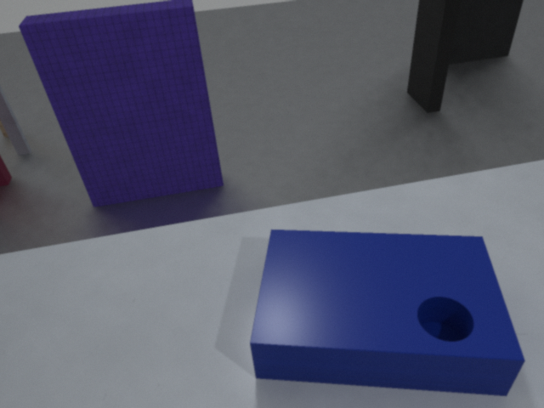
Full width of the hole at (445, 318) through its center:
46 millimeters
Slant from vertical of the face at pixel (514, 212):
90 degrees
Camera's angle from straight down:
51 degrees
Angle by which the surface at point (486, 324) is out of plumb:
90 degrees
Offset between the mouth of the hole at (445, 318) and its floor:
37 millimeters
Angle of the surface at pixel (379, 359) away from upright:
0 degrees
